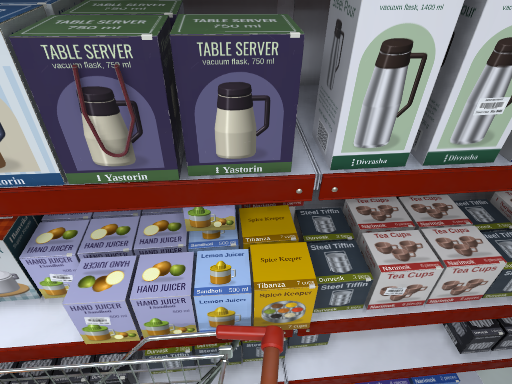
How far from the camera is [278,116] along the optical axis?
0.49 meters

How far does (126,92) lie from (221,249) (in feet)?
1.50

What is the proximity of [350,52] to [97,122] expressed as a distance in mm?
358

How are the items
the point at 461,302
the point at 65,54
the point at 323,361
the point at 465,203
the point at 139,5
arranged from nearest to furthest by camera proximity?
the point at 65,54 < the point at 139,5 < the point at 461,302 < the point at 465,203 < the point at 323,361

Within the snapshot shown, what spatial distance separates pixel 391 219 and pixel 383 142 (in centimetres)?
40.8

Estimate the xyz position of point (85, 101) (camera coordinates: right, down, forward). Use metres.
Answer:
(-0.225, -0.119, 0.437)

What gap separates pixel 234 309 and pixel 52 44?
57.2 cm

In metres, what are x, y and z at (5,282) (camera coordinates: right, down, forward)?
(-0.601, 0.217, 0.794)

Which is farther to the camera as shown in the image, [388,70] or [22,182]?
[22,182]

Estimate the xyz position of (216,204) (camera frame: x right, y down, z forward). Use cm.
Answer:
(-6.7, 2.1, 56.2)

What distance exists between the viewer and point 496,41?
17.80 inches

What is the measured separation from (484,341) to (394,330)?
26.1 cm

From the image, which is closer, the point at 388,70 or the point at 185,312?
the point at 388,70

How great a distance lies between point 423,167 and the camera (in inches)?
22.51

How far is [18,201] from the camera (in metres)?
0.52

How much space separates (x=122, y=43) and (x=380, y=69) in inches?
13.35

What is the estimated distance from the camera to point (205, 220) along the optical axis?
2.631 ft

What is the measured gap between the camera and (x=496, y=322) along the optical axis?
1.05 meters

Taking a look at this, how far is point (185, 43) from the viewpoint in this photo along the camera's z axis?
0.41m

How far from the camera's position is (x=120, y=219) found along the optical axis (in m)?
0.85

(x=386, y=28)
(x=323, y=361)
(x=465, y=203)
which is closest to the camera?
(x=386, y=28)

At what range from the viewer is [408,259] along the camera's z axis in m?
0.77
